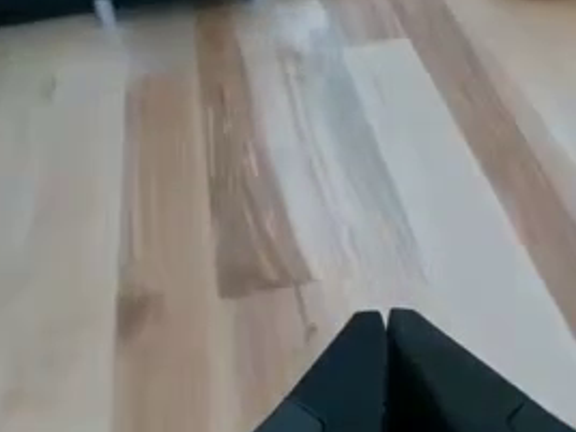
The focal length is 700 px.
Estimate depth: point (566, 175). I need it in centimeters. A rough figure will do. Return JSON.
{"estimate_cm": 32}
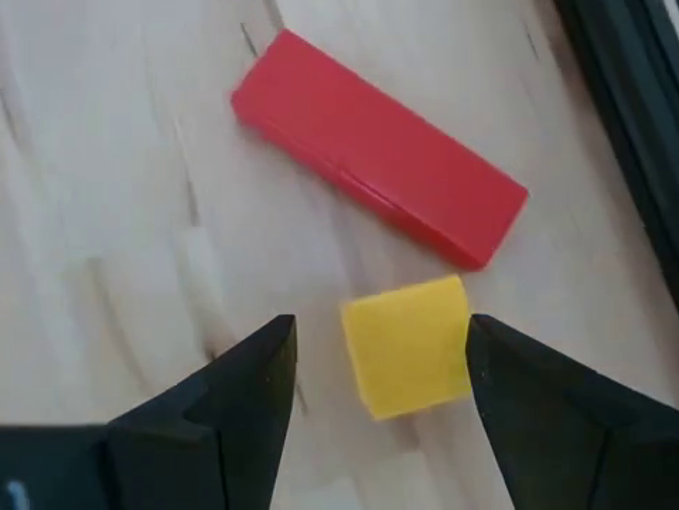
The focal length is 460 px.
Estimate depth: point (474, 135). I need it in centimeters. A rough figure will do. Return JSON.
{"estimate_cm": 15}
